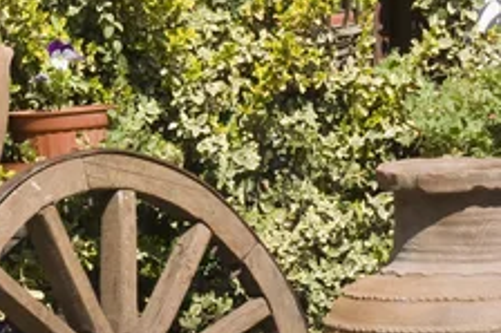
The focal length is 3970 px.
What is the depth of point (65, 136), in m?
8.379
